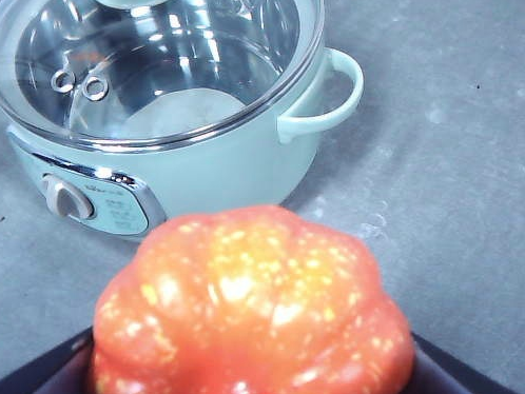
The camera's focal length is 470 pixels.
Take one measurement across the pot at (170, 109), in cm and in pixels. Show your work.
Real span ≈ 21.3 cm
Edges: (10, 117), (347, 117)
Apparent span = 347 − 10 = 337 px
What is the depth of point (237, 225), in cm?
11.4
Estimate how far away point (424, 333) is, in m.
0.354
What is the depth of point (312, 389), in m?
0.104
